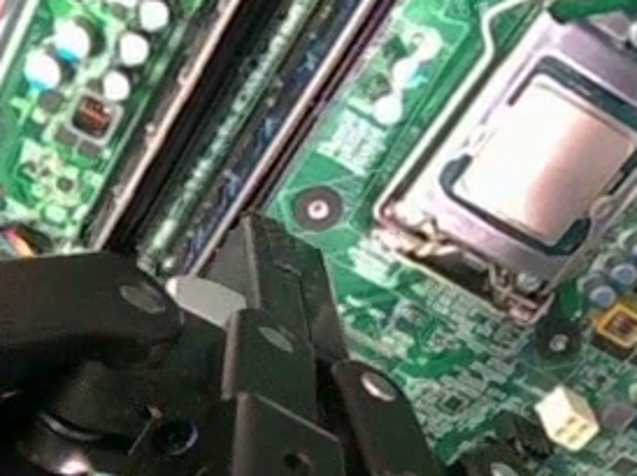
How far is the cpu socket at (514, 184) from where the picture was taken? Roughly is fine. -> The camera is 21 cm from the cpu socket at (514, 184).
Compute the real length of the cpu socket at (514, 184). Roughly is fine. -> Estimated 7 cm.
